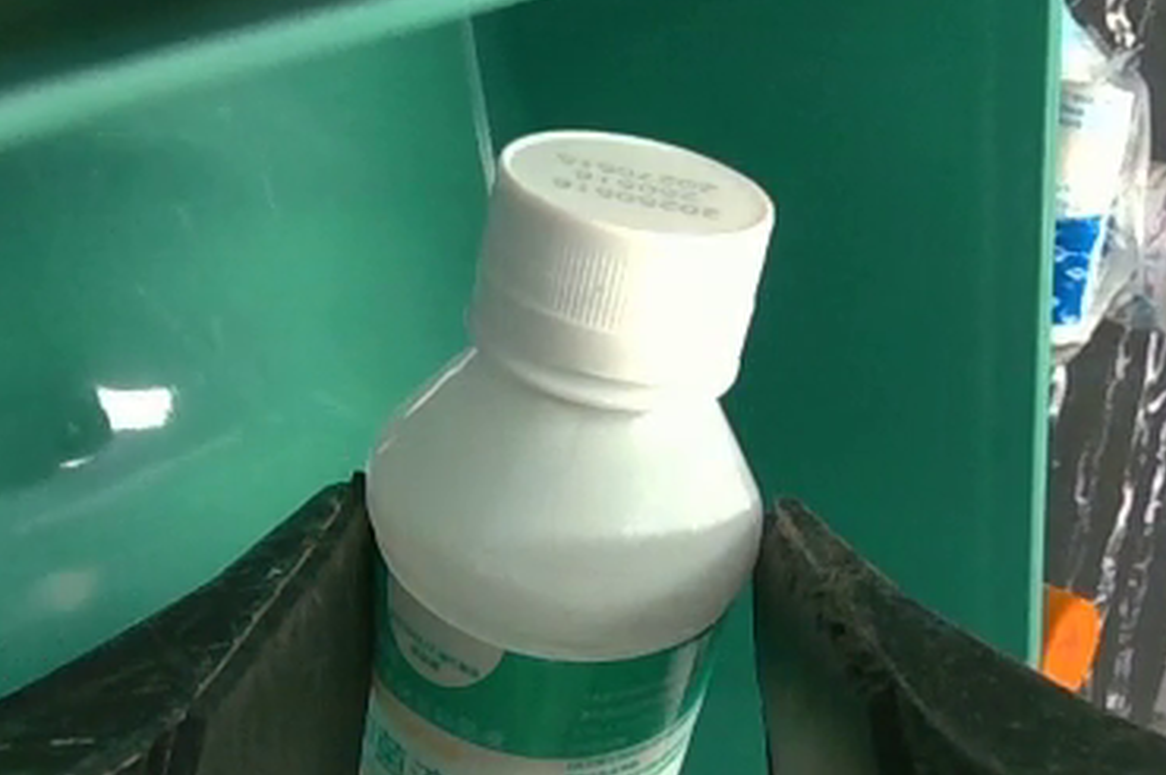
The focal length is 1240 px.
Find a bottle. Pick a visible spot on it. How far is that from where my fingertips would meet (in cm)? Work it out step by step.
Where the fingertips would meet: pixel (564, 525), depth ≈ 14.9 cm
Bottle: pixel (562, 493), depth ≈ 12.2 cm
Forward = object depth − fingertip depth = 12.2 − 14.9 = -2.7 cm
Right of the fingertips ≈ 0.0 cm
Down from the fingertips ≈ -0.7 cm
Distance = √(forward² + right² + down²) = √((-2.7)² + 0.0² + (-0.7)²) = 2.8 cm
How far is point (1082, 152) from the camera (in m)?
0.38
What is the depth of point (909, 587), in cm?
22.5
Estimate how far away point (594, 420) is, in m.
0.12
